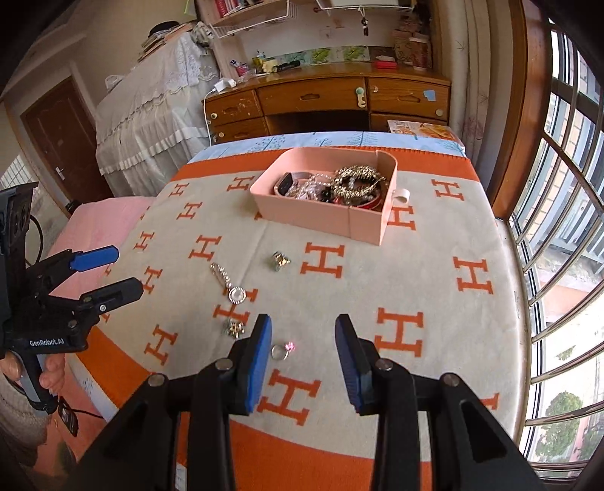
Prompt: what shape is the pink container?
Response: it's a rectangular open box with rounded corners.

Prompt: which of the spot at [280, 261] and the point at [378, 85] does the camera see from farther away
Response: The point at [378, 85] sits farther back.

Prompt: does the point at [319, 181] sit closer to the lens than the pink tray at [302, 217] does
Response: nope

Prompt: Say the depth of the point at [144, 101]. Use centimetres. No need to be exact.
Response: It's 95cm away.

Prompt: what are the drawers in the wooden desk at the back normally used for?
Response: they're for storing small things and keeping them out of the way.

Prompt: Out of the point at [493, 181] and the point at [317, 243], which one is the farther away?
Response: The point at [493, 181] is more distant.

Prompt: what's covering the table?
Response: a cream cloth with an orange border and orange h-shaped patterns.

